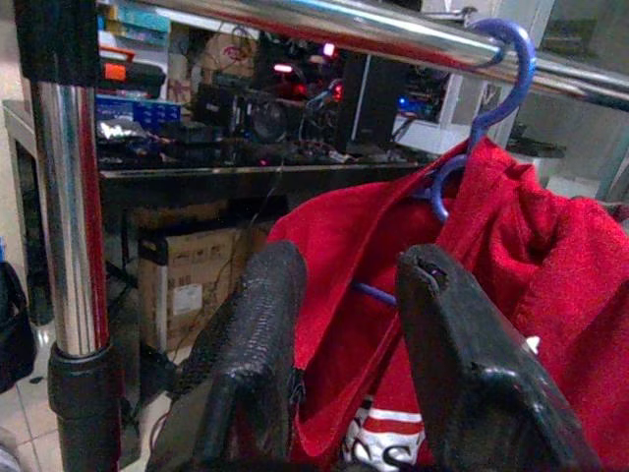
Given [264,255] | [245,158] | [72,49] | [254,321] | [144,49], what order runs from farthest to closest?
[144,49]
[245,158]
[72,49]
[264,255]
[254,321]

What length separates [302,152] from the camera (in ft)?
3.167

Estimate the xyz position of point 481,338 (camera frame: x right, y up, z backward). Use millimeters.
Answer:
(26, -17, -64)

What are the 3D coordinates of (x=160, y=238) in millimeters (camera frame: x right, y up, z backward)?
(-382, -7, -978)

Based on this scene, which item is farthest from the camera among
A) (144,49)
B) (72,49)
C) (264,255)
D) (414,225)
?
(144,49)

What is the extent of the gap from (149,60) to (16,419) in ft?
3.130

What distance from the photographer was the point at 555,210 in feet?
0.574

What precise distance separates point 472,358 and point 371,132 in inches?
39.32

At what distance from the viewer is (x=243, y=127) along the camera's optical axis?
1033 millimetres

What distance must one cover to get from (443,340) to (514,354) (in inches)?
0.42

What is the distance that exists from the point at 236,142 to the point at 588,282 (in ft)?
2.952

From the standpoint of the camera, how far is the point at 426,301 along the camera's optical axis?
7.6 cm

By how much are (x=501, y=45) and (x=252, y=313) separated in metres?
0.207

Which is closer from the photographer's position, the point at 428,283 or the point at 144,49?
the point at 428,283

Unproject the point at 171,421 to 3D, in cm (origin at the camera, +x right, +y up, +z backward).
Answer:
(-2.1, -2.7, -5.9)

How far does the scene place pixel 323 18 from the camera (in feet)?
0.586

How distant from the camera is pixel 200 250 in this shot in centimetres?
110.6

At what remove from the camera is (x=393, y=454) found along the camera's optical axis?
0.756 feet

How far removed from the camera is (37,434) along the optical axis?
2.924ft

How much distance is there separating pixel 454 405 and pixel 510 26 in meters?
0.200

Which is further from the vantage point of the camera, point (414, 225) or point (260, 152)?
point (260, 152)

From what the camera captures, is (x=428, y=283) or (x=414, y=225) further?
(x=414, y=225)

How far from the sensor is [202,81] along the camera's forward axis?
1.213 metres
